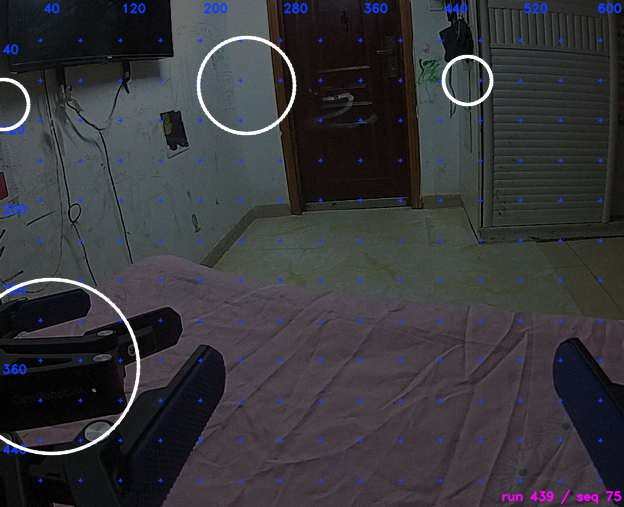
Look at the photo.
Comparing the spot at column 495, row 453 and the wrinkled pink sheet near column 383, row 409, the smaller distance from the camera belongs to the spot at column 495, row 453.
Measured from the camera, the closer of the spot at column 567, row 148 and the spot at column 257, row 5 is the spot at column 567, row 148.
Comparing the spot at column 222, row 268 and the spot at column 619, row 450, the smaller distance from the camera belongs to the spot at column 619, row 450.
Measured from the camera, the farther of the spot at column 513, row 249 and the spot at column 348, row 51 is the spot at column 348, row 51.
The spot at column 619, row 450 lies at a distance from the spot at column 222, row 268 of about 7.2 feet.
